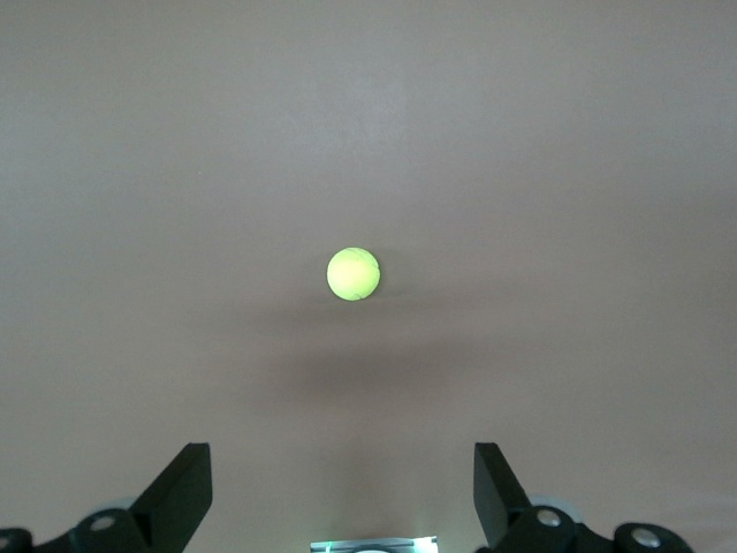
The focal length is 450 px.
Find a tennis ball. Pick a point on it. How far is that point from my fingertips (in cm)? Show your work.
Where the fingertips would meet: at (344, 450), depth ≈ 16.4 cm
Tennis ball: at (354, 273), depth ≈ 53.9 cm
Ahead = object depth - fingertip depth = 53.9 - 16.4 = 37.5 cm
Right of the fingertips ≈ -1.1 cm
Down from the fingertips ≈ -7.2 cm
Total distance = √(ahead² + right² + down²) = √(37.5² + (-1.1)² + (-7.2)²) = 38.2 cm
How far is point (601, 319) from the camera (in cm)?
60.1
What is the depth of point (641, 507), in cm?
65.7
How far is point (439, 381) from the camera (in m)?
0.621
